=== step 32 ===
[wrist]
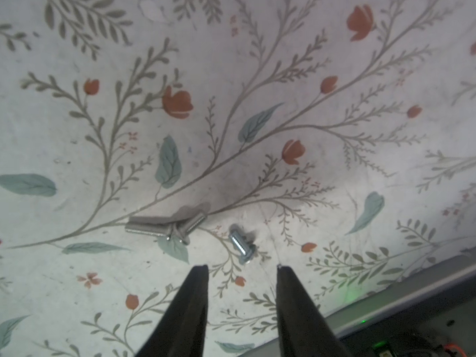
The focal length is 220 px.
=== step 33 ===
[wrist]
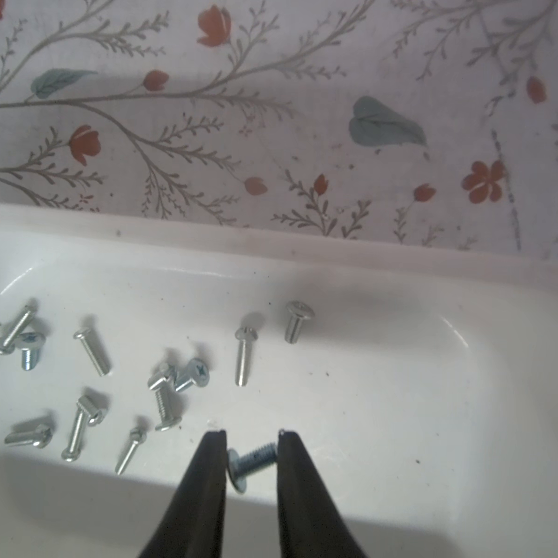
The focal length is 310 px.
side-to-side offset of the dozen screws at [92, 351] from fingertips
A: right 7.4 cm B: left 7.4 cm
B: left 7.4 cm
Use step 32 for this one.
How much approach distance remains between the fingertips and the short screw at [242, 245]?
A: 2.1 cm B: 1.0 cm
A: 2.1 cm
